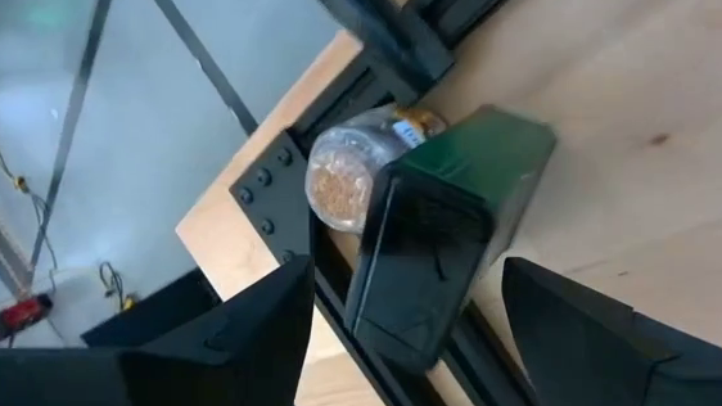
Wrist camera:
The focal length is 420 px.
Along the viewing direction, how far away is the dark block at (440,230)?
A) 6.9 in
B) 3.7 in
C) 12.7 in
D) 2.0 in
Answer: B
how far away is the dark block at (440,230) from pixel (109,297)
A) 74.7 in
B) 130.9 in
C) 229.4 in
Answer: B
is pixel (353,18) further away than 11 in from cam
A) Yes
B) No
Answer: B
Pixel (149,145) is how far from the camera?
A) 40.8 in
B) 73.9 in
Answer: B
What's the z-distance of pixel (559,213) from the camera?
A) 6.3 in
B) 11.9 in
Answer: A
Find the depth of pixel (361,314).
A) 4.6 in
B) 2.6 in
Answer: A
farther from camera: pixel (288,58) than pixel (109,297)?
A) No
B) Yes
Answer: A
